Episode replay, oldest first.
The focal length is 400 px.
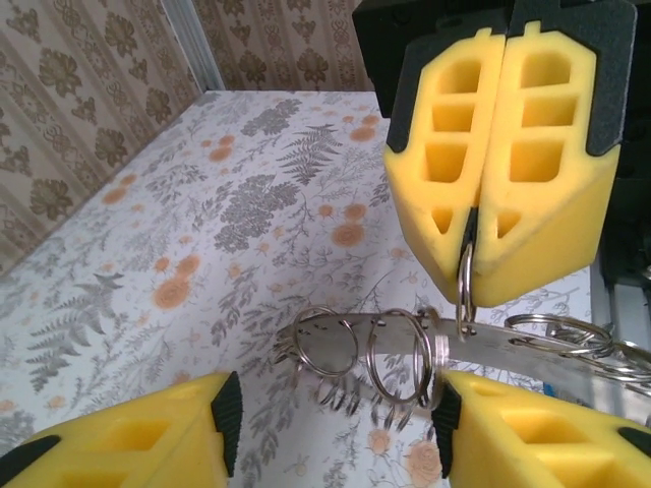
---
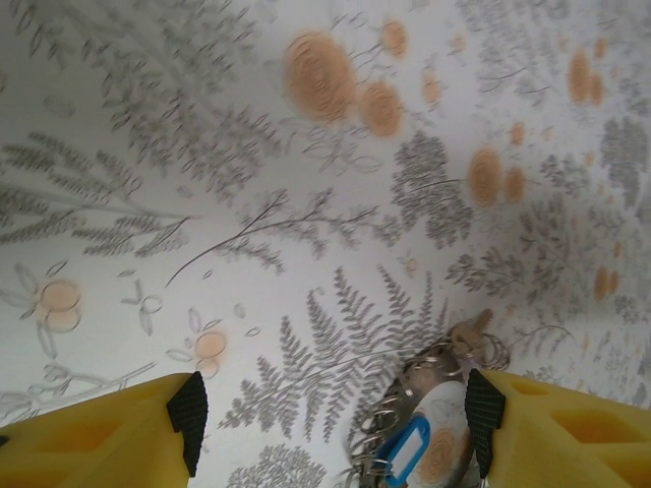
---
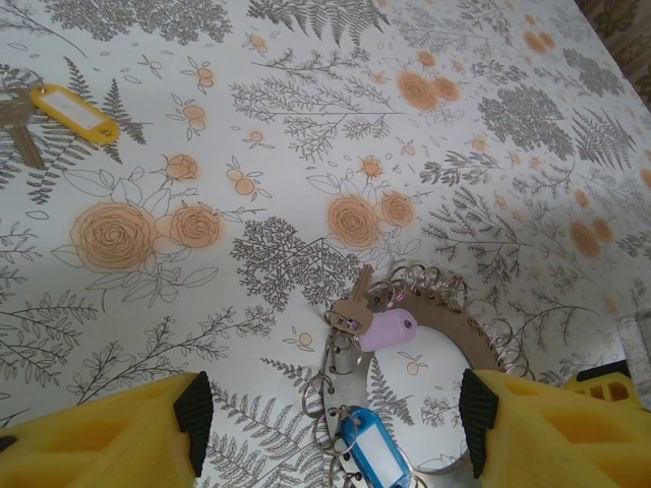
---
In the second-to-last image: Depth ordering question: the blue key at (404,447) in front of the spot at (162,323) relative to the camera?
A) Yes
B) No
B)
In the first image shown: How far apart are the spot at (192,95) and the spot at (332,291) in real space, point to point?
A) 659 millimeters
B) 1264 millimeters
A)
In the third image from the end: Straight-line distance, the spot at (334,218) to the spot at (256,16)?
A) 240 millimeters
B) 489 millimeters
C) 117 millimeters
B)
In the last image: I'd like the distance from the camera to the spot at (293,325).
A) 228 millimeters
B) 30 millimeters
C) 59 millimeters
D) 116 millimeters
A)
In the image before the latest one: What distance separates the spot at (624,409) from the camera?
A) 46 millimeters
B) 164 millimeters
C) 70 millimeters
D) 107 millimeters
C)
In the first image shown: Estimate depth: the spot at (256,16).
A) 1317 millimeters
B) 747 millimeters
B)
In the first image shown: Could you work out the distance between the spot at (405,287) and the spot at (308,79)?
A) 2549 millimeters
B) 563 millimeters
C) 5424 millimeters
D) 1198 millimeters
B)
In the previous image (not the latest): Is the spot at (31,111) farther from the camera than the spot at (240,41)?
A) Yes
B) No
B)
